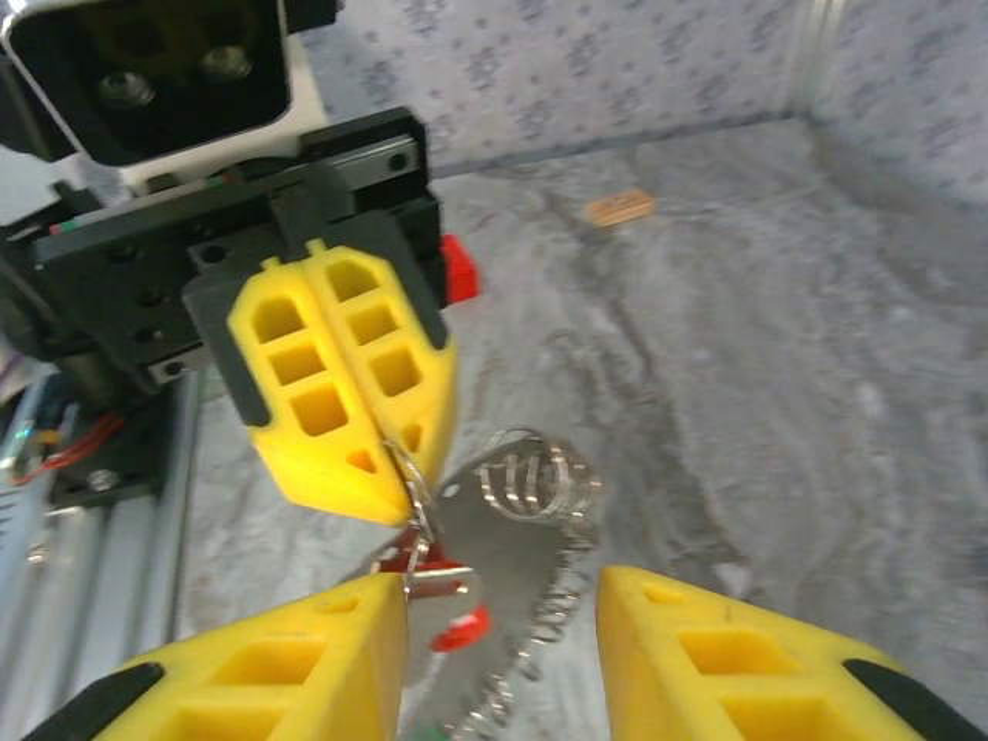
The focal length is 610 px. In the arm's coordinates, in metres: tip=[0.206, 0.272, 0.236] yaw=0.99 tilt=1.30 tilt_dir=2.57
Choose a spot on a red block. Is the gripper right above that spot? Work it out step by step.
Red block: pixel (460, 270)
Spot straight below the gripper: below the picture
Gap right in the picture ≈ -0.033 m
Gap up in the picture ≈ 0.385 m
Picture right, in the arm's axes = (cos(yaw), sin(yaw)) = (cos(0.99), sin(0.99)) = (0.549, 0.836)
Picture up, in the arm's axes = (-sin(yaw), cos(yaw)) = (-0.836, 0.549)
Move = gap right * picture right + gap up * picture up = -0.033 * (0.549, 0.836) + 0.385 * (-0.836, 0.549) = (-0.340, 0.184) m
Goal = tip + move = (0.206, 0.272) + (-0.340, 0.184) = (-0.134, 0.456) m
Length of the move = sqrt((-0.340)^2 + 0.184^2) = 0.387 m
Lined up (within 0.02 m)? 0.387 >= 0.02, so no
